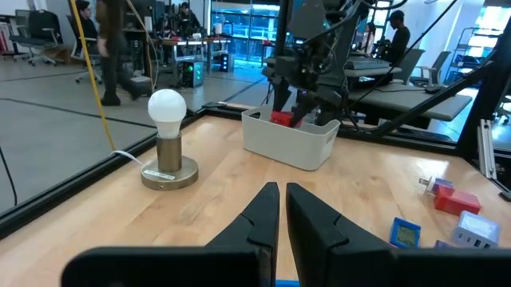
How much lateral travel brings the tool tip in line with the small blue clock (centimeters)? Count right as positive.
19.5
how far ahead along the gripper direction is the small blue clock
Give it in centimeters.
20.0
